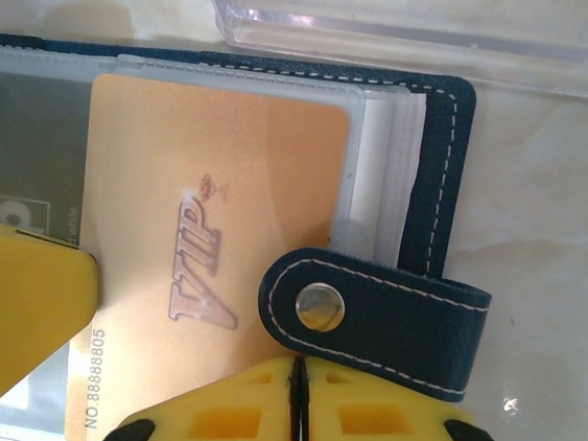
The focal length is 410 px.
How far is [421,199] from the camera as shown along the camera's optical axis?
83mm

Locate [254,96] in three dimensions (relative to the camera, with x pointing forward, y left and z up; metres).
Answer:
(0.082, 0.008, 0.025)

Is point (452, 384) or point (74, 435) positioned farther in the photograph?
point (74, 435)

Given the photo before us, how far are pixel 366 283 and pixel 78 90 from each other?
0.073 m

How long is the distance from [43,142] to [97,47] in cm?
2.5

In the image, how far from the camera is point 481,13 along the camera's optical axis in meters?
0.081

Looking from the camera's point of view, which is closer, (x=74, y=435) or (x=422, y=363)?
(x=422, y=363)

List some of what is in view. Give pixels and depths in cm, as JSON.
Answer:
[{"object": "gold credit card", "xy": [215, 206], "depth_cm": 8.6}]

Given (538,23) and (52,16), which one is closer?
(538,23)

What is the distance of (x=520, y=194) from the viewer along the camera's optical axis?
8.4cm

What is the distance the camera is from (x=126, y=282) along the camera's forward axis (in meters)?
0.092

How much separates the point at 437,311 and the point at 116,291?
0.068 metres

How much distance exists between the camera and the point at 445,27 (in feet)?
0.272

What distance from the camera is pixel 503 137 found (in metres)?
0.083

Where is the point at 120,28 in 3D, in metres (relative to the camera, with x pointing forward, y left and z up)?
(0.098, 0.042, 0.046)

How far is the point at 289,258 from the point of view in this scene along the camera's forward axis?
77mm

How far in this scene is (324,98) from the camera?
82 mm

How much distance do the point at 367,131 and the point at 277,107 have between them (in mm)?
18
